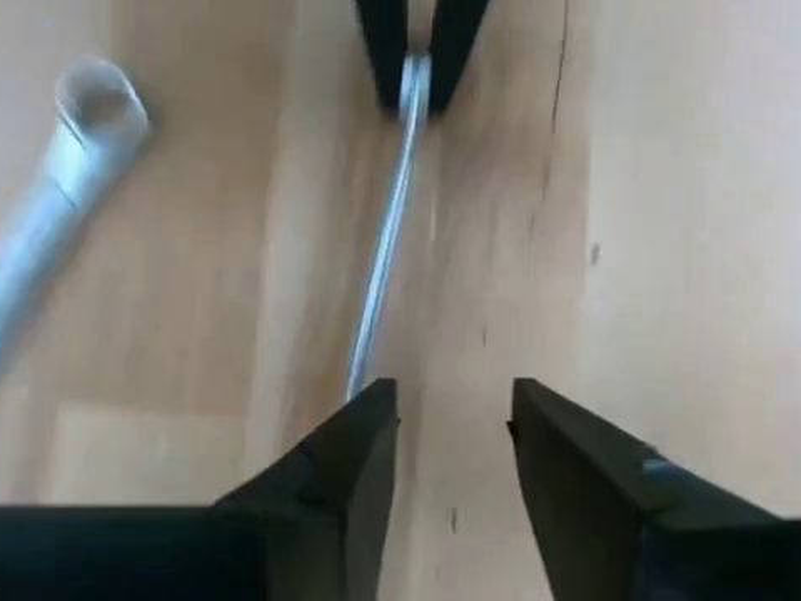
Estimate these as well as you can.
<question>For alignment with the silver wrench at (104, 122), is a left correction of the hand required? (yes/no)</question>
<answer>Yes.</answer>
<question>How much farther forward along the gripper's axis is the silver wrench at (104, 122) than the fingertips? (Unit: millimetres) Roughly is fine. Write numbers in words.</question>
<answer>Forty-three millimetres.</answer>
